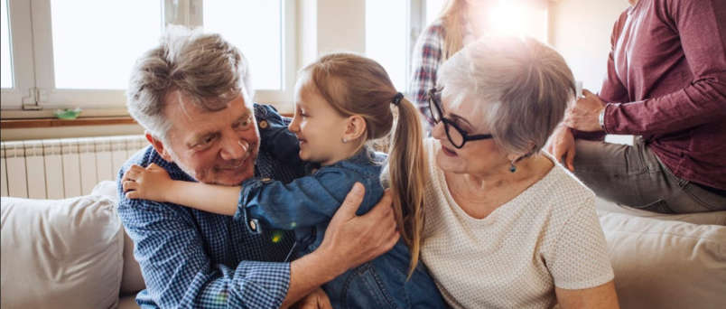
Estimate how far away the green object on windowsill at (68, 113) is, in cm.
278.7
